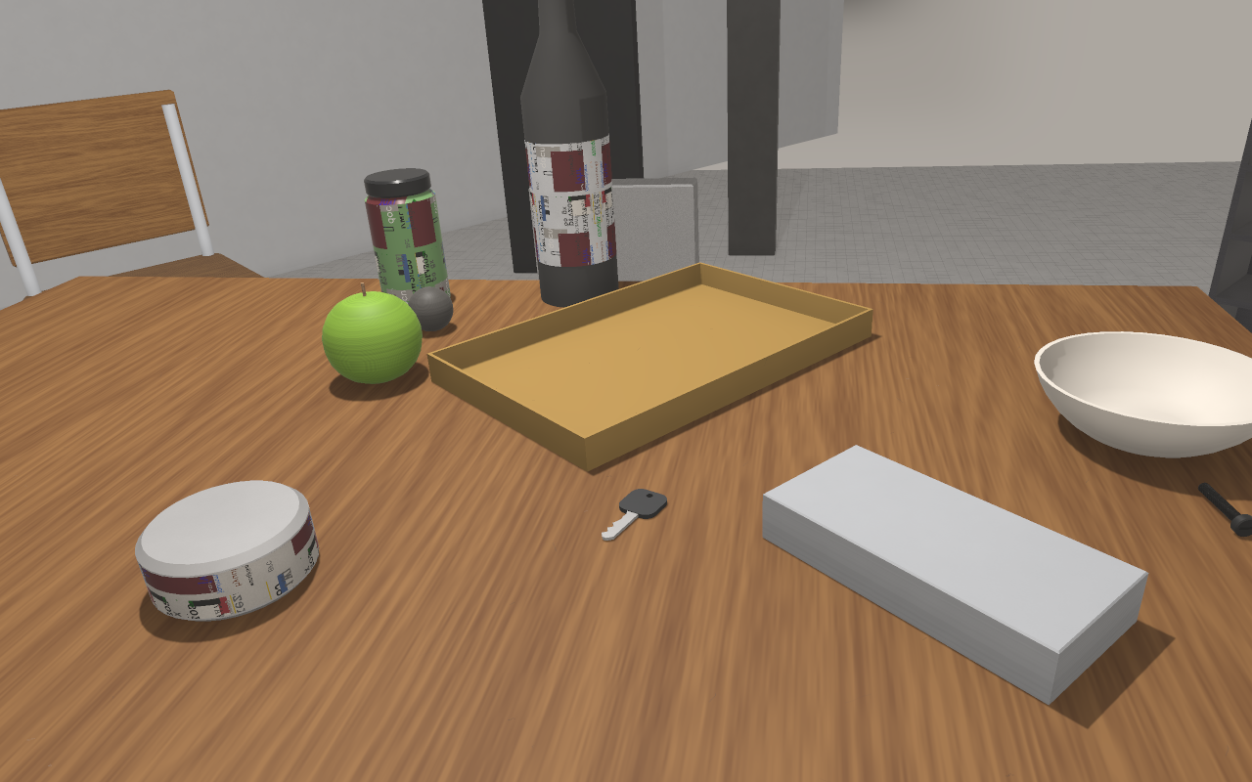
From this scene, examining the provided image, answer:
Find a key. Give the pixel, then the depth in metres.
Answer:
[635, 509], 0.502 metres

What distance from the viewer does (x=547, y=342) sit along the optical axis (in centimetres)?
73.7

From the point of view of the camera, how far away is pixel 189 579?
422mm

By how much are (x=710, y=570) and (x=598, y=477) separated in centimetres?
11.5

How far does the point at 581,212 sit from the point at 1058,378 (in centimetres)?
41.2

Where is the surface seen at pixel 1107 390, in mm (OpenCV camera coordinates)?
(324, 0, 588)

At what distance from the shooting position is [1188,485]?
498 mm

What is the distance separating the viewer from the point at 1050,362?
1.903 feet

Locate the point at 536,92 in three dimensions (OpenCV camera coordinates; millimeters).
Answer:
(-76, -254, 744)

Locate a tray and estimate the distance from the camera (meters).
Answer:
(645, 358), 0.696 meters

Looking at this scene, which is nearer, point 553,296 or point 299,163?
point 553,296

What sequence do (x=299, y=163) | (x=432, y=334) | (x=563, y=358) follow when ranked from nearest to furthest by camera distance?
(x=563, y=358), (x=432, y=334), (x=299, y=163)

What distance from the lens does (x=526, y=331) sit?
730 mm

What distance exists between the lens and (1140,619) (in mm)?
402

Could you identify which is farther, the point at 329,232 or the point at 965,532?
the point at 329,232

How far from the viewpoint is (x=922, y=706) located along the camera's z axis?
0.36 metres

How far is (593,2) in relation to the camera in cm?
293.0

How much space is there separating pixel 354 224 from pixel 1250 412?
3.63 m

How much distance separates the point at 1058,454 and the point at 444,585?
37.3 centimetres
